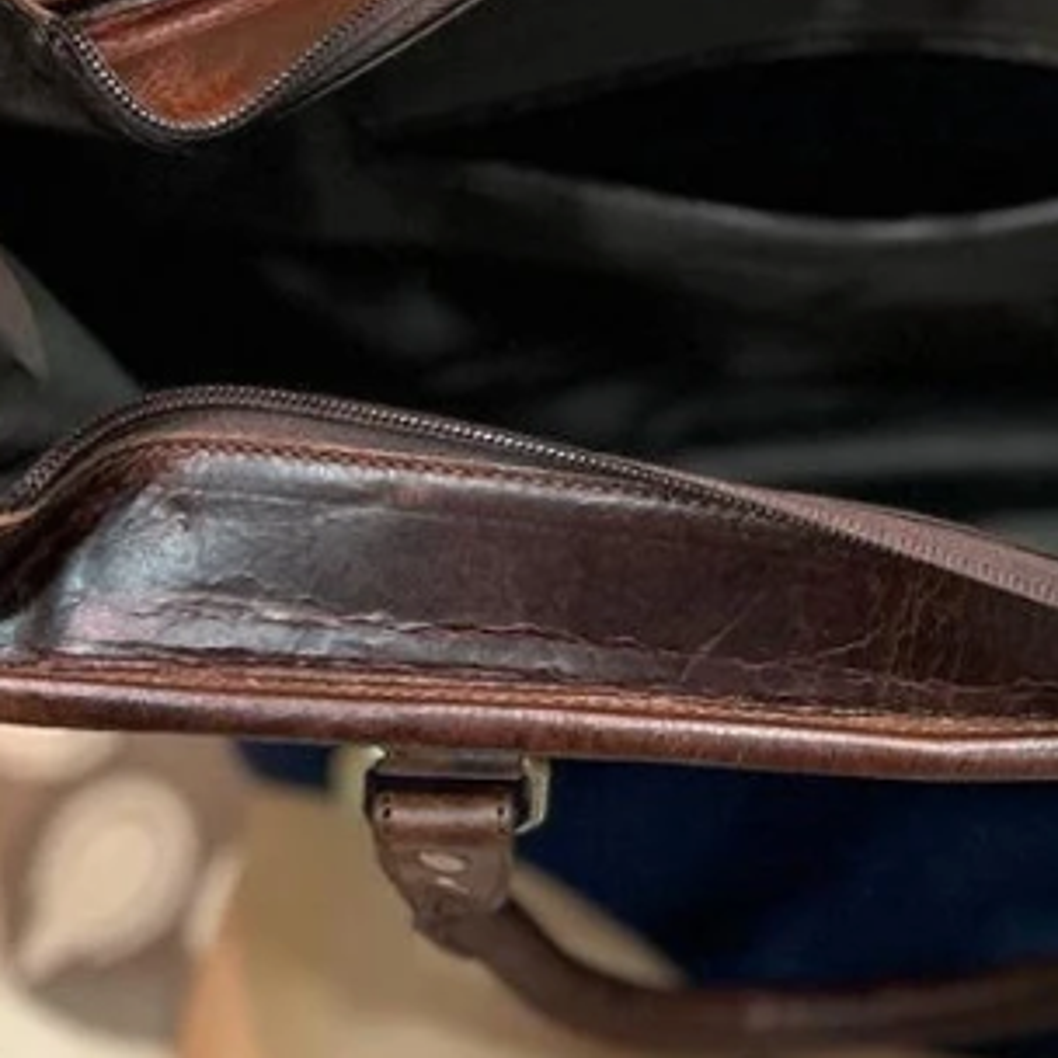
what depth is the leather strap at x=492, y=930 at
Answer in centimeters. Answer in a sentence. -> Measured from the camera, the leather strap at x=492, y=930 is 84.4 centimeters away.
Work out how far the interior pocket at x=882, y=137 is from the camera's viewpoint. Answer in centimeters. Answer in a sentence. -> From the lens, the interior pocket at x=882, y=137 is about 87.6 centimeters away.
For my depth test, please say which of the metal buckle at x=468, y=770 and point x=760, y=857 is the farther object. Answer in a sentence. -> As for the metal buckle at x=468, y=770 and point x=760, y=857, the farther away is point x=760, y=857.
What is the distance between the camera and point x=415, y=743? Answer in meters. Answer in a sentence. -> In this image, the depth of point x=415, y=743 is roughly 0.718 meters.
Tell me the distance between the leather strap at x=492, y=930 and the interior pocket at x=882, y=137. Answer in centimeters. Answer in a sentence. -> The Euclidean distance from the leather strap at x=492, y=930 to the interior pocket at x=882, y=137 measures 18.8 centimeters.
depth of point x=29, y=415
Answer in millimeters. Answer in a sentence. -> Along the camera's viewing axis, point x=29, y=415 is 767 millimeters out.
